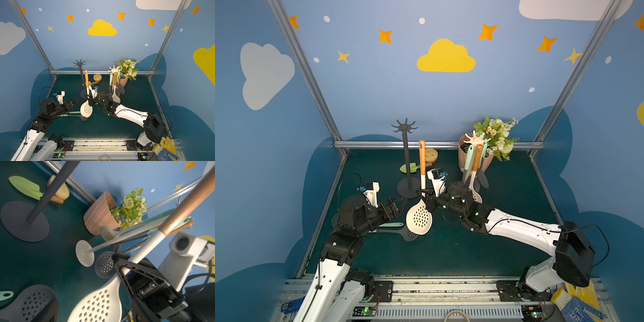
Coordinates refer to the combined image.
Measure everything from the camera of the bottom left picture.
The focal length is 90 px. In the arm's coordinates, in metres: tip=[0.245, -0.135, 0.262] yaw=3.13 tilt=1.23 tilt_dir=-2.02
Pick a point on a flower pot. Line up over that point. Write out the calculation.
Flower pot: pixel (98, 214)
Going straight down, the gripper lands at: (19, 304)
Offset right in the picture ≈ 0.182 m
Offset up in the picture ≈ 0.385 m
Picture right, in the arm's axes = (cos(yaw), sin(yaw)) = (cos(3.13), sin(3.13)) = (-1.000, 0.012)
Picture up, in the arm's axes = (-sin(yaw), cos(yaw)) = (-0.012, -1.000)
Move = offset right * picture right + offset up * picture up = 0.182 * (-1.000, 0.012) + 0.385 * (-0.012, -1.000) = (-0.187, -0.383) m
New position = tip + move = (0.245, -0.135) + (-0.187, -0.383) = (0.058, -0.518) m
Distance to move = sqrt((-0.187)^2 + (-0.383)^2) = 0.426 m
Lined up before the move (within 0.02 m)? 0.426 >= 0.02, so no
